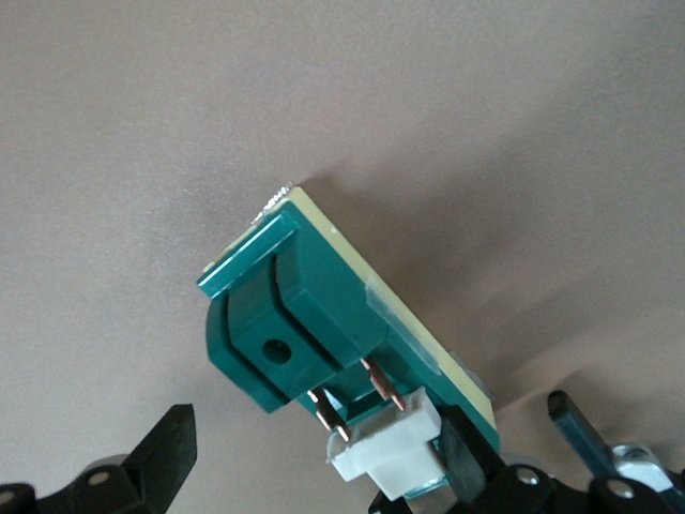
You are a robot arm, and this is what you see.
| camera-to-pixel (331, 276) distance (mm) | 126 |
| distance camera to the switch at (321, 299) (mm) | 116 |
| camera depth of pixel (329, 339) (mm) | 117 |
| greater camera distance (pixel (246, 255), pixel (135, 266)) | pixel (135, 266) |
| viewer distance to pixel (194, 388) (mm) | 189 |
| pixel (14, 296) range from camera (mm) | 181 |
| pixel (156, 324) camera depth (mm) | 177 |
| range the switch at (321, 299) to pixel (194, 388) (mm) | 107 |
